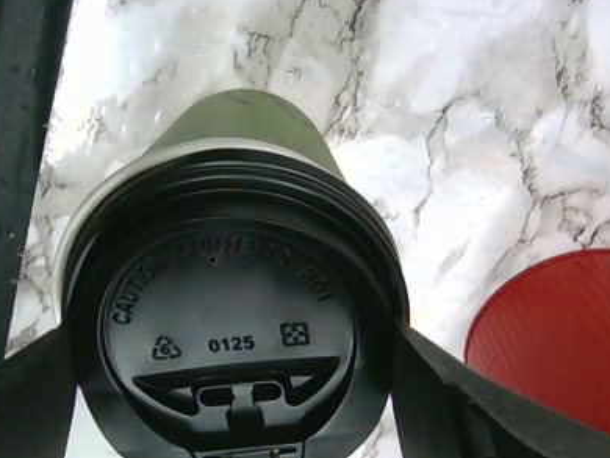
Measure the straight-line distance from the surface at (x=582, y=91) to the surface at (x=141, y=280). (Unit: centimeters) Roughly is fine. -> roughly 19 cm
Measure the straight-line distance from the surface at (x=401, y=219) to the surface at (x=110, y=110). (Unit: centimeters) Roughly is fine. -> roughly 13 cm
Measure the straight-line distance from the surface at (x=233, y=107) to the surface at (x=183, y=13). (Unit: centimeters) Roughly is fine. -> roughly 4 cm
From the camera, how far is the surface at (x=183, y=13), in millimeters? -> It's 228 mm away.
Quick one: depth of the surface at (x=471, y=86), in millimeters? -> Roughly 245 mm from the viewpoint.
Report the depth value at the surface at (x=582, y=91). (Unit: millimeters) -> About 248 mm.
